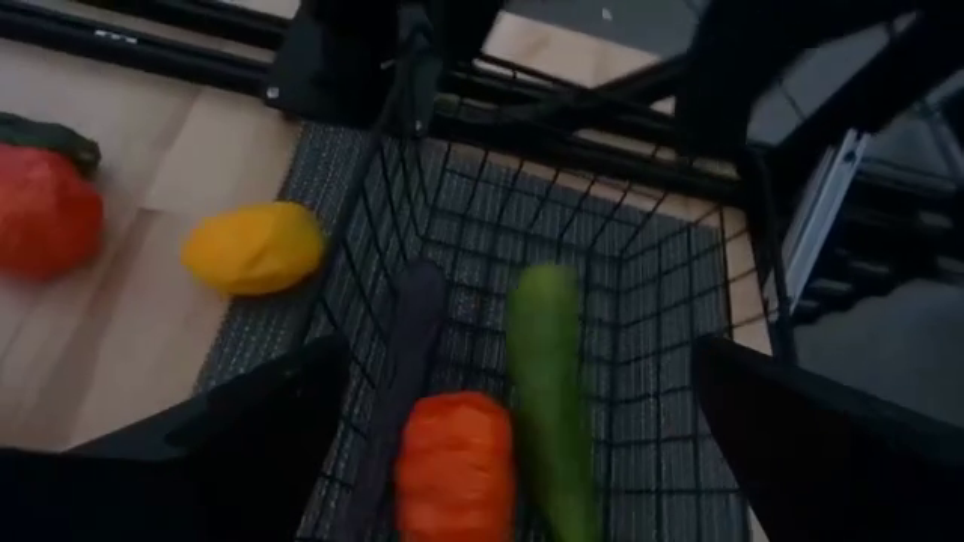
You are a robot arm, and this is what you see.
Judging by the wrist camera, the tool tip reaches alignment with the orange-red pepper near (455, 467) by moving down.
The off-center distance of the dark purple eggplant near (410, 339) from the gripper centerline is 0.06 metres left.
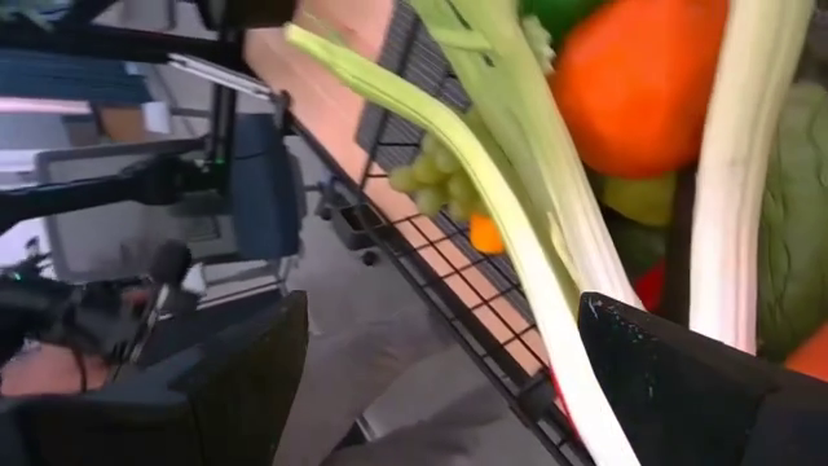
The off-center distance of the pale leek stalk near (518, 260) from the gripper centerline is 0.04 metres right.
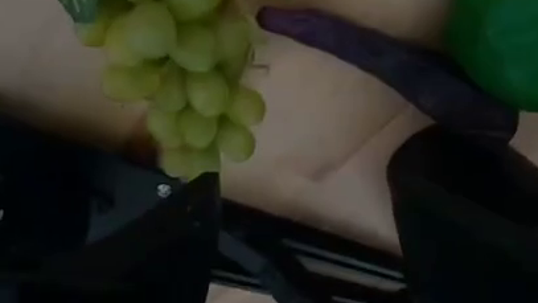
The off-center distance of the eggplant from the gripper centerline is 0.04 metres right.
